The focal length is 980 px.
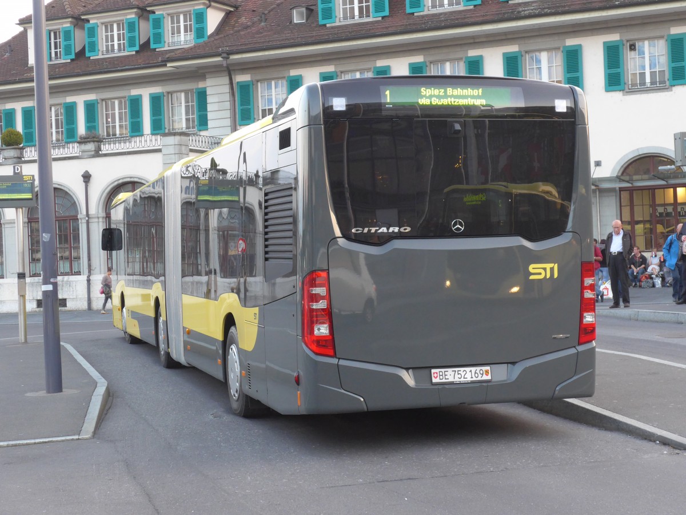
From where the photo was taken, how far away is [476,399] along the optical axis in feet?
24.3

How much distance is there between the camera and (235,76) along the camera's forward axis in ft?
123

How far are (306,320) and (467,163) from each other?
1.70 meters

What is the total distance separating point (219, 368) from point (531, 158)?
421 cm

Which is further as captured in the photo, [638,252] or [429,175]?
[638,252]

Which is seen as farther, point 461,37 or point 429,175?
point 461,37

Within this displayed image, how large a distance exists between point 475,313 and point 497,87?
1747mm

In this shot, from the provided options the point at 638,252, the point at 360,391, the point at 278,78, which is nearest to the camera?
the point at 360,391

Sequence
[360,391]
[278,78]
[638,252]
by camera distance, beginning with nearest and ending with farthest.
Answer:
1. [360,391]
2. [638,252]
3. [278,78]

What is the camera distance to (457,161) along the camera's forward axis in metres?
7.39

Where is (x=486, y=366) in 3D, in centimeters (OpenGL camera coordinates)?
(109, -83, -745)

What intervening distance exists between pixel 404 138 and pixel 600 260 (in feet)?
56.3

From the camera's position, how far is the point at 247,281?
8.81 metres

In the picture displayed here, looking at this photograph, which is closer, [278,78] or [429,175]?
[429,175]

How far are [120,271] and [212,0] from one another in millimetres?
24349

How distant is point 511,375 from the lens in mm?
7492

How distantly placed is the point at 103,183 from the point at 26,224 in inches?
182

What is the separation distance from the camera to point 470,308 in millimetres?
7418

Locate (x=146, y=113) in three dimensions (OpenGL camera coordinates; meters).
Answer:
(-8.11, 5.94, -40.41)

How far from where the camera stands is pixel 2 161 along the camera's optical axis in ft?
133

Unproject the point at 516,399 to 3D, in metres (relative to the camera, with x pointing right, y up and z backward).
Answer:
(1.33, -1.08, -7.50)

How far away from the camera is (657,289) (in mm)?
26641

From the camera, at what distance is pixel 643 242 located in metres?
31.5
